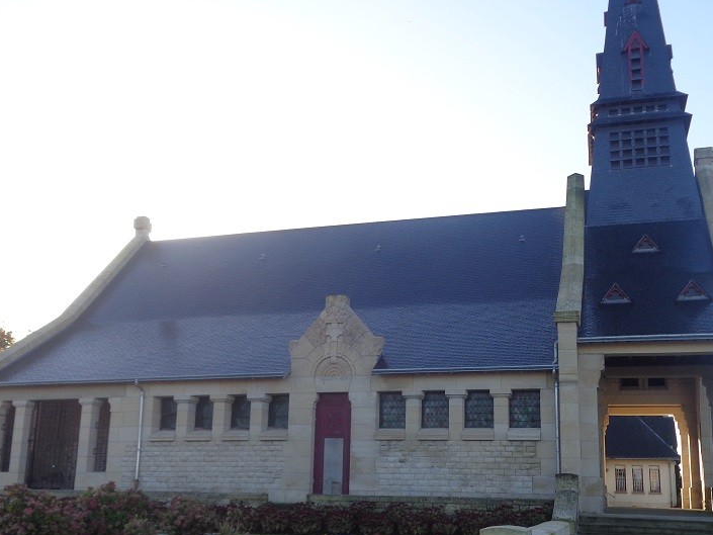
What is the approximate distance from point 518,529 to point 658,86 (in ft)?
72.2

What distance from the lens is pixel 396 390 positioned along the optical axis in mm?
21980

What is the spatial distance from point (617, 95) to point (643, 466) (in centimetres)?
2248

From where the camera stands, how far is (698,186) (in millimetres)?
25502

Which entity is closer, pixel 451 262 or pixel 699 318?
pixel 699 318

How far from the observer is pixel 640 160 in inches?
1052

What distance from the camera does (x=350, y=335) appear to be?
22.6 m

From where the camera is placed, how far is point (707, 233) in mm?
23722

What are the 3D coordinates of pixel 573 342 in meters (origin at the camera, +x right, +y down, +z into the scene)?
(5.62, 1.94, 19.63)

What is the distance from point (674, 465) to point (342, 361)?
86.3 feet

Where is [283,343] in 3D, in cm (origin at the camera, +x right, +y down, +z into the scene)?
(-233, 245, 2481)

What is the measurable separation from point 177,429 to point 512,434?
10.2 meters

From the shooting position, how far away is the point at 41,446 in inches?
1054

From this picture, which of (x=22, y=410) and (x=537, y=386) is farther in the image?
(x=22, y=410)

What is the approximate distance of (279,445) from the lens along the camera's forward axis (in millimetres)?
22641

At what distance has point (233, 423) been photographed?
77.9 ft

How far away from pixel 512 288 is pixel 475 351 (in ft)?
12.4

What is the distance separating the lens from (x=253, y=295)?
2842 centimetres

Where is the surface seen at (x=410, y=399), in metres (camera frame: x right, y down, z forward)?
(1.53, 3.78, 21.75)

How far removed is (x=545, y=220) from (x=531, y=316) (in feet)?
18.1

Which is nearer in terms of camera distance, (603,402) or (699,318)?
(699,318)
